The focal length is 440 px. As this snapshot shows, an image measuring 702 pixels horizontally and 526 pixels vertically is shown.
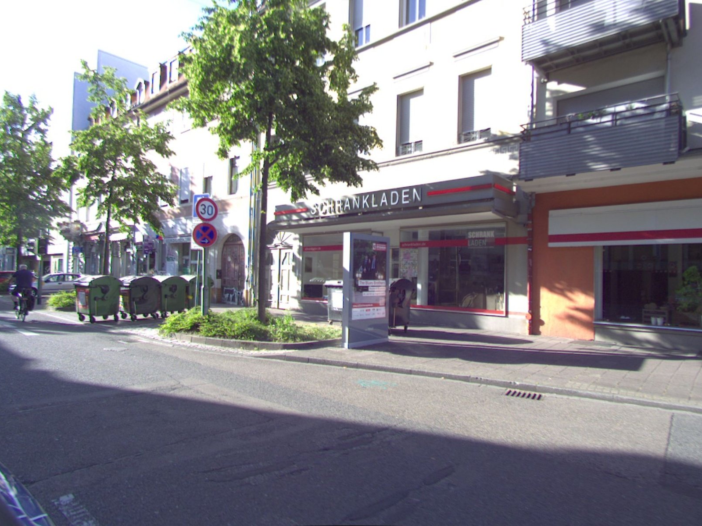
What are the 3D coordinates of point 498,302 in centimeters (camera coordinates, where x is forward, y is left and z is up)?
(1257, -424, -111)

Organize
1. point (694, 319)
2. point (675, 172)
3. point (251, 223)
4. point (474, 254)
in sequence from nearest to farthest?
point (675, 172), point (694, 319), point (474, 254), point (251, 223)

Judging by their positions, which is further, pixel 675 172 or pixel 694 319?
pixel 694 319

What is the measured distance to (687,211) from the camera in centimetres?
941

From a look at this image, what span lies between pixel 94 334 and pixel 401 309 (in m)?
7.86

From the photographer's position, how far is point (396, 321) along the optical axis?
1133cm

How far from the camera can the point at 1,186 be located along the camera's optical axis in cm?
2771

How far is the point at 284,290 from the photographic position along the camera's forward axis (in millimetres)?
18920

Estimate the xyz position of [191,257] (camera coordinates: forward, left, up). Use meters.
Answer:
(23.76, 8.69, 0.28)

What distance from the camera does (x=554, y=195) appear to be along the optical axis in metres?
11.4

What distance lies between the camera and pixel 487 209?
11002 mm

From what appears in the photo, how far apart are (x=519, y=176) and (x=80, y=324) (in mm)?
13365

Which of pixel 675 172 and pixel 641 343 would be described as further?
pixel 641 343

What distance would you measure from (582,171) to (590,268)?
250 centimetres

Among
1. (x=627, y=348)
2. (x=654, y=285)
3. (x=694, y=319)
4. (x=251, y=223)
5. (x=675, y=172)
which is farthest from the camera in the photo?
(x=251, y=223)

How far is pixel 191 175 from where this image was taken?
2411cm

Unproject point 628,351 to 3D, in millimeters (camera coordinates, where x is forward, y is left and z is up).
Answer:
(9389, -5950, -1840)

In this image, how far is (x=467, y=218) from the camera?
1234cm

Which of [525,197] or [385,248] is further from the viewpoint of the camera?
[525,197]

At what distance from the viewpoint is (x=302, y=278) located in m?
17.8

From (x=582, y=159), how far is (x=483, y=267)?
28.7ft

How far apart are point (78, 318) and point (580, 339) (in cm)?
1475

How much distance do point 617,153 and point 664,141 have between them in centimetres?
82
